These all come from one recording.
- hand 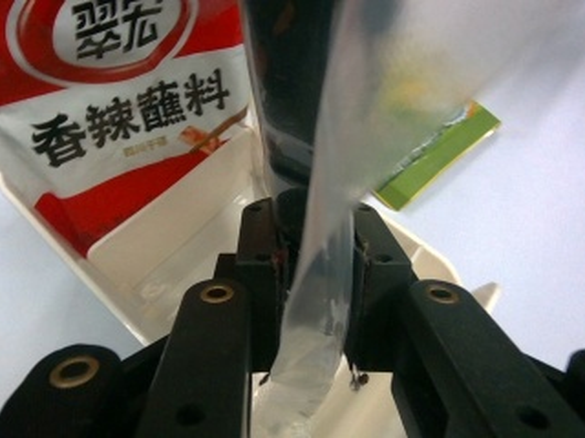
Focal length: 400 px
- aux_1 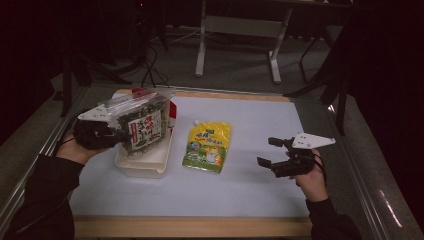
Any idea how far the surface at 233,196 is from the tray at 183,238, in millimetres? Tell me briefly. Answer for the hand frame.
Looks like 49 mm.
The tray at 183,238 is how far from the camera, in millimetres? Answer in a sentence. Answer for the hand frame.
It's roughly 271 mm from the lens.
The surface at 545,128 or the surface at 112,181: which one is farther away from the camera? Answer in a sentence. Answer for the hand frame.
That would be the surface at 545,128.
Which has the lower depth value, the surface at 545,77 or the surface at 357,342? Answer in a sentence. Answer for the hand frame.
The surface at 357,342 is closest.
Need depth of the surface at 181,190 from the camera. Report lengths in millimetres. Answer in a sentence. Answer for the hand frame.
It's about 241 mm away.
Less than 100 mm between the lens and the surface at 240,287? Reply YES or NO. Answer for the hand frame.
YES
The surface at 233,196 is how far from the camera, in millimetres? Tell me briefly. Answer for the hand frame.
294 mm or so.
